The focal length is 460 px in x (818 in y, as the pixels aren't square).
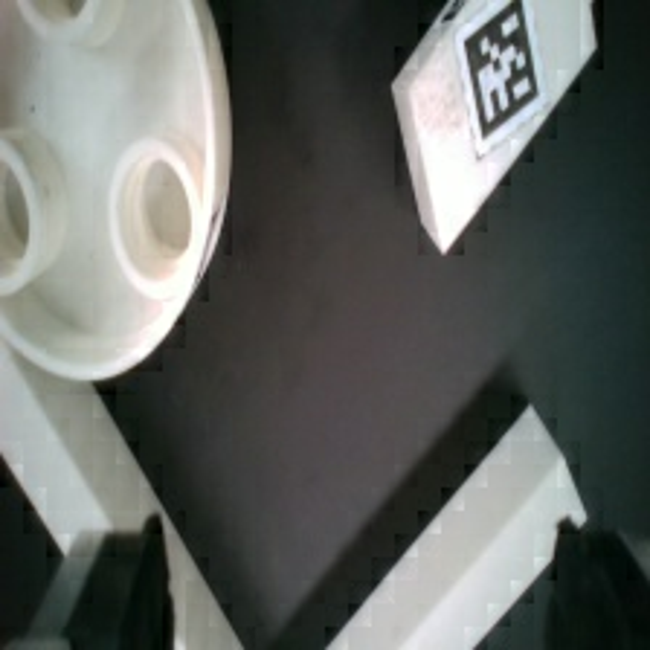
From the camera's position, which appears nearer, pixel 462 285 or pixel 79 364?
pixel 79 364

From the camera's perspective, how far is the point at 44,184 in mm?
170

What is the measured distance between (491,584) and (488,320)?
0.208 ft

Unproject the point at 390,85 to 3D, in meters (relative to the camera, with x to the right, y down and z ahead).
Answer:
(0.025, -0.054, 0.187)

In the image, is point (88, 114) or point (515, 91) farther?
point (88, 114)

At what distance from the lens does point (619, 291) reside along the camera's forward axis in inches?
8.05

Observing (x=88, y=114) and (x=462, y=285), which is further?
(x=462, y=285)

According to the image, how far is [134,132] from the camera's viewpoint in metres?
0.181

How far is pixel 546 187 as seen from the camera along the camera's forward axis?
0.642ft

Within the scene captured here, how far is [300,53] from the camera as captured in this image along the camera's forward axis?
0.184 metres

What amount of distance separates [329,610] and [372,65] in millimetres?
146

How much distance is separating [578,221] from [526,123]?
0.199 feet

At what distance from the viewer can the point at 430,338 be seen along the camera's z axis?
0.674 ft

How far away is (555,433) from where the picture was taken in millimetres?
215

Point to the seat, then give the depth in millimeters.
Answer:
[88,175], 183 millimeters

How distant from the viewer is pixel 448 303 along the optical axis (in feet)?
0.666

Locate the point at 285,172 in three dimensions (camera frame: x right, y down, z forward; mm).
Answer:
(-18, -35, 191)

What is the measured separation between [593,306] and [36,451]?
0.767 ft
